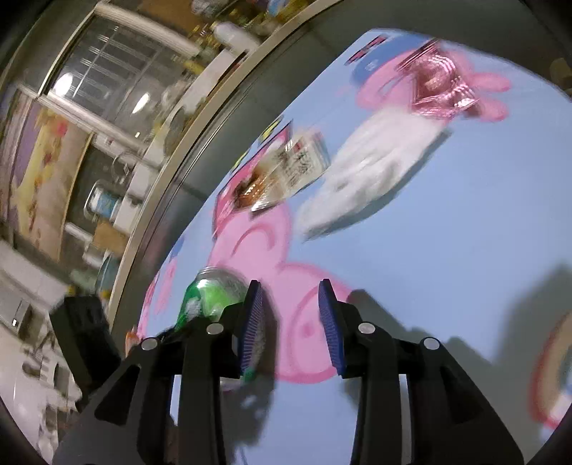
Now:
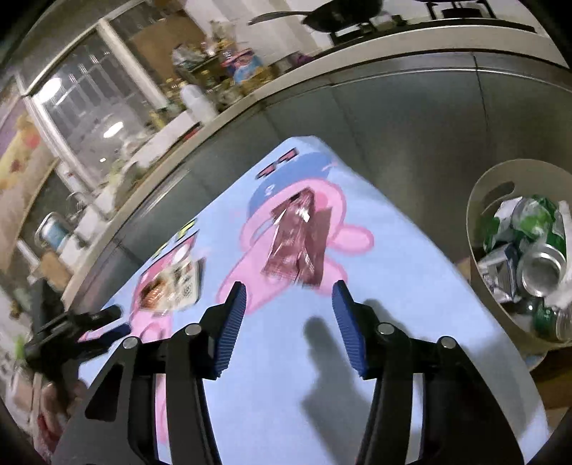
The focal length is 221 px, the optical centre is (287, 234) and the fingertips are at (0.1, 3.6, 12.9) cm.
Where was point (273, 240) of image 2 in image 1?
[411, 88]
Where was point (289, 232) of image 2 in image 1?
[431, 74]
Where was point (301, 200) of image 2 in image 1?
[433, 49]
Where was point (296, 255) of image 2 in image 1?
[449, 92]
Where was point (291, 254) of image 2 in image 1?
[443, 93]
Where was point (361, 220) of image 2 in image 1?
[489, 69]
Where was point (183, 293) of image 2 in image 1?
[300, 171]
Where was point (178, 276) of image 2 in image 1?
[285, 158]
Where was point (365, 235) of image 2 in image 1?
[500, 79]
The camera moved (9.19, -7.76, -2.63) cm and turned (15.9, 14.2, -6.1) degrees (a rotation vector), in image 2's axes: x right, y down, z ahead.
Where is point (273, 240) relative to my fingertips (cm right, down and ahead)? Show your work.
Same point in image 1: (411, 88)
Lens distortion: too large to triangulate
Depth ≈ 22.8 cm
Right of the camera = (x - centre x) × depth / focal length = (273 - 287) × 22.8 / 221 = -1.4 cm
Down from the camera = (y - centre y) × depth / focal length = (240 - 234) × 22.8 / 221 = 0.6 cm
Offset = (right, down, depth) - fingertips = (-1.4, 0.6, 22.8) - (0.1, 3.6, 12.9) = (-1.5, -3.0, 9.9) cm
Would closing now pinch that exact spot? no
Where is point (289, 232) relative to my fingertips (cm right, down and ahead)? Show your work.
Same point in image 1: (431, 74)
Lens distortion: too large to triangulate
Depth ≈ 19.7 cm
Right of the camera = (x - centre x) × depth / focal length = (289 - 287) × 19.7 / 221 = 0.2 cm
Down from the camera = (y - centre y) × depth / focal length = (232 - 234) × 19.7 / 221 = -0.2 cm
Offset = (right, down, depth) - fingertips = (0.2, -0.2, 19.7) - (0.1, 3.6, 12.9) = (0.1, -3.8, 6.8) cm
Would closing now pinch that exact spot? no
